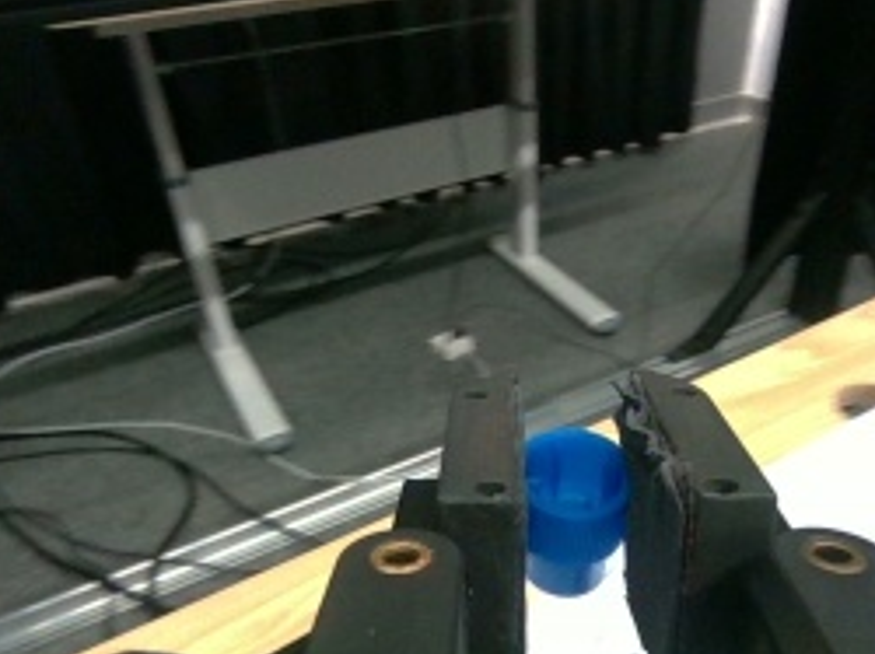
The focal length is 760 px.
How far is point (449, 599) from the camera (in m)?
0.07
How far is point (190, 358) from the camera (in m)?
1.67
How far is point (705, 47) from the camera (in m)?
2.50
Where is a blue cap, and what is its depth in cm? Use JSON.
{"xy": [575, 459], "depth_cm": 10.0}
